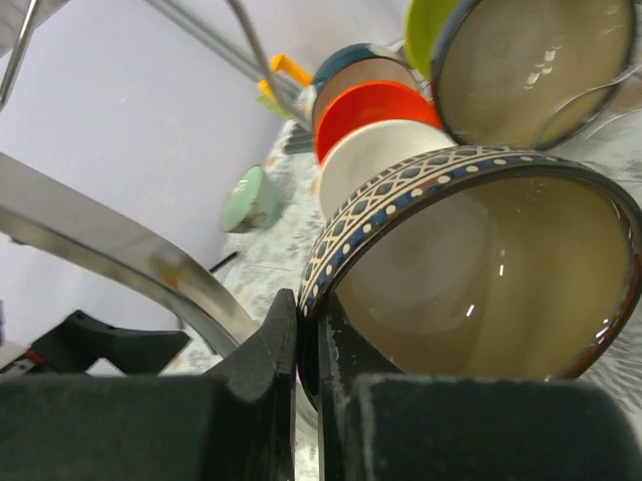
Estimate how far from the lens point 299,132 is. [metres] 0.767 metres
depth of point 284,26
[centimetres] 72.4 centimetres
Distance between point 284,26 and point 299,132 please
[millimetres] 175 millimetres
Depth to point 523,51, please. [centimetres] 29.8 centimetres
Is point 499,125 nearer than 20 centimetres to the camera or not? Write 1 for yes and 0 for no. 0
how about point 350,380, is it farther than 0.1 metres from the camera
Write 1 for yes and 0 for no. 0
